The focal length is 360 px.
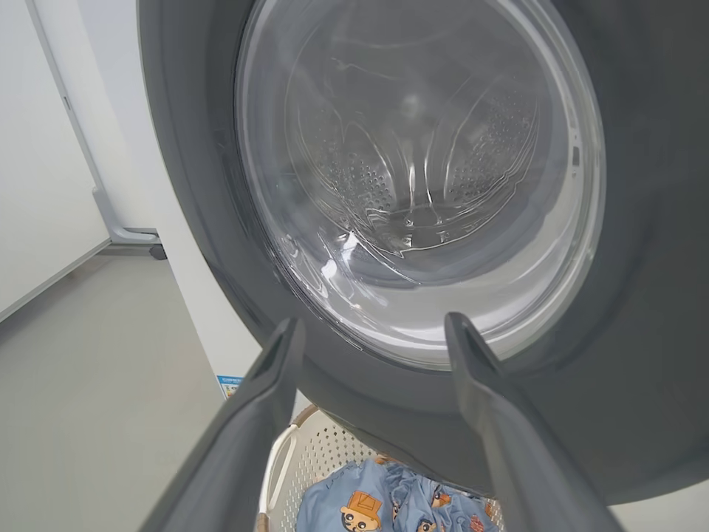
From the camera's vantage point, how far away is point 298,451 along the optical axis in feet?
1.542

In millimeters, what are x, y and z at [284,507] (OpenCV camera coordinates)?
(-85, 292, 426)

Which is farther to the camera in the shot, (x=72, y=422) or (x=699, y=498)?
(x=72, y=422)

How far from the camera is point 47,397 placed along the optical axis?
711 mm

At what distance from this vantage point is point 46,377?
2.483ft

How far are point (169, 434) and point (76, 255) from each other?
0.730 meters

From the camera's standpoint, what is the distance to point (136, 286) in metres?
1.060

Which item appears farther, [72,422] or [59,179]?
[59,179]

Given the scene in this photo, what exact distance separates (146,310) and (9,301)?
310 mm

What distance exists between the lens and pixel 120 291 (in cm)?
103.4

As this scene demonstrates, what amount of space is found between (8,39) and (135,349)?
795 millimetres

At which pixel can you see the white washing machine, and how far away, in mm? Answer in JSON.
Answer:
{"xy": [196, 295], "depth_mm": 497}

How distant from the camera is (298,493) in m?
0.466

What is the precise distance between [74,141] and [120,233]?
289mm

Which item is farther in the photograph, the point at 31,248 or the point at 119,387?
the point at 31,248

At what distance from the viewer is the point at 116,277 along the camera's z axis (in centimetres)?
110.9

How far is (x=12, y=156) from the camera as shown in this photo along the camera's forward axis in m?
0.883

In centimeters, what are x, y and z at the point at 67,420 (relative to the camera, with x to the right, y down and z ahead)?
(-53.4, 28.6, 66.3)
